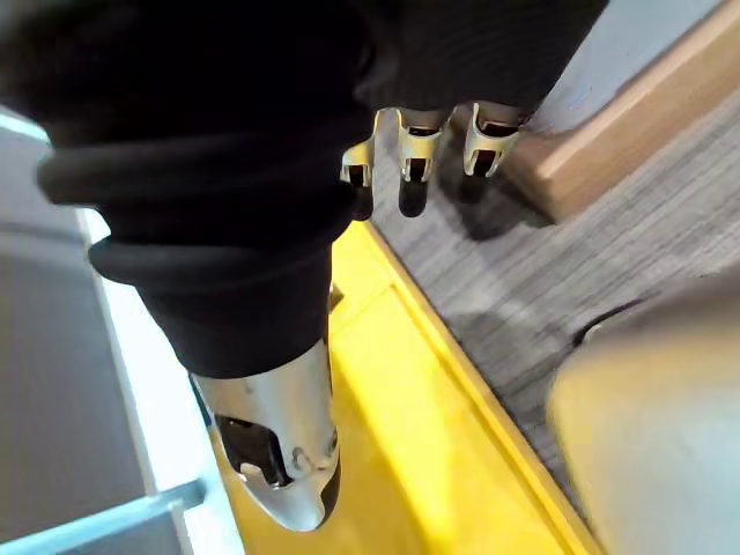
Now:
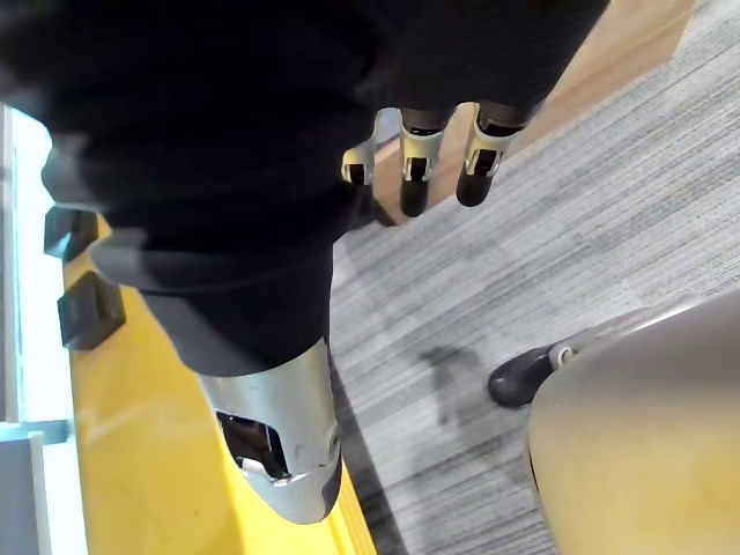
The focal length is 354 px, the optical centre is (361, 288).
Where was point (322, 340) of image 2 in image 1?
on the gripper
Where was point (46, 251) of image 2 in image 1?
hidden
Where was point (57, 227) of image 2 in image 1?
hidden
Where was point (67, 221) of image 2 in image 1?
hidden
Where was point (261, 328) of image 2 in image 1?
on the gripper
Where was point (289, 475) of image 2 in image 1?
on the gripper
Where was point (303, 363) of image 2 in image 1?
on the gripper
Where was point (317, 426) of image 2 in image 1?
on the gripper
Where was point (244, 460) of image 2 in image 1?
on the gripper
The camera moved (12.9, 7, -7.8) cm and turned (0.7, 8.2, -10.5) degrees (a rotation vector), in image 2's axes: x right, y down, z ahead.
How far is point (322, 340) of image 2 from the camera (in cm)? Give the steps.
Match in image 1: it moves with the camera, so can't triangulate
Depth ≈ 7.7 cm
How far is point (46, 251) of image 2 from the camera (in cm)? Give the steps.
Match in image 1: hidden, so can't triangulate
Depth ≈ 70.8 cm
